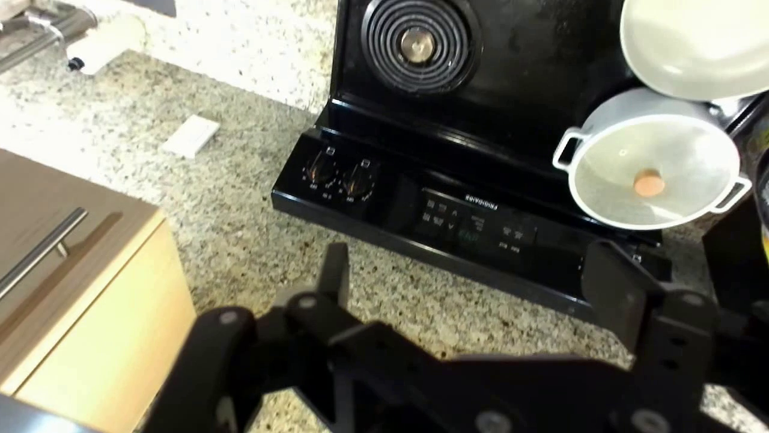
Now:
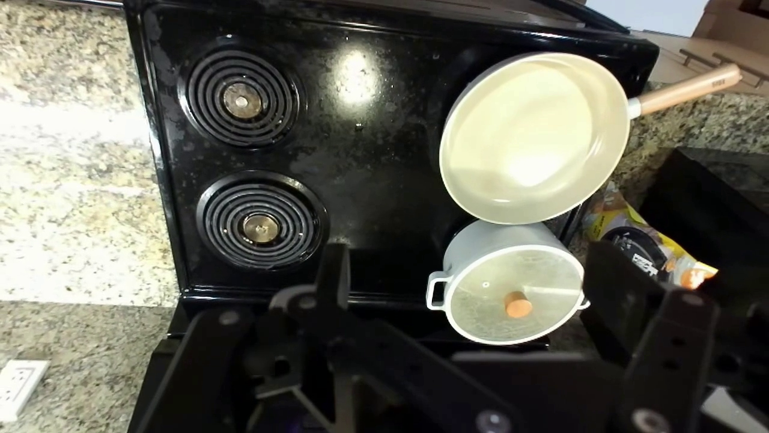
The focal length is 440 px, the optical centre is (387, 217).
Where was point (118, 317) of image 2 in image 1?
[273, 108]
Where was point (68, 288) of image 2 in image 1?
[240, 72]
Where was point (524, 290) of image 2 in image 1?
[661, 167]
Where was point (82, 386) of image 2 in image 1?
[240, 150]
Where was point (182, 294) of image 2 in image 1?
[329, 100]
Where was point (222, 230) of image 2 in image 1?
[382, 39]
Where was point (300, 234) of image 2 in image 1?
[451, 61]
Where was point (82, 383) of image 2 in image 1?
[241, 148]
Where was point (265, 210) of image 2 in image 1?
[426, 26]
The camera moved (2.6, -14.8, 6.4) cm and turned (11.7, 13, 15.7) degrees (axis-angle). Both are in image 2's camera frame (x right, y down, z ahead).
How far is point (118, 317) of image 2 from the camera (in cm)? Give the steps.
In image 1: (273, 108)
Lens distortion: small
With the camera's turn undone = (273, 108) rotated by (-11.7, -13, -15.7) degrees = (147, 245)
Parallax in y = 245 - 317 = -72 px
Pixels from centre = 245 - 217 = 28 px
Depth = (focal length * move down - pixels from centre * move ahead) / parallax = (440 * (-14.8) - 28 * 6.4) / (-72) = (-6512 - 179.2) / (-72) = -6691.2 / (-72) = 92.9 cm
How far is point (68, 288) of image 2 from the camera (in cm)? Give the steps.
In image 1: (240, 72)
Lens distortion: small
With the camera's turn undone = (240, 72) rotated by (-11.7, -13, -15.7) degrees = (101, 217)
Parallax in y = 217 - 288 = -71 px
Pixels from centre = 217 - 217 = 0 px
Depth = (focal length * move down - pixels from centre * move ahead) / parallax = (440 * (-14.8) - 0 * 6.4) / (-71) = (-6512 - 0) / (-71) = -6512 / (-71) = 91.7 cm
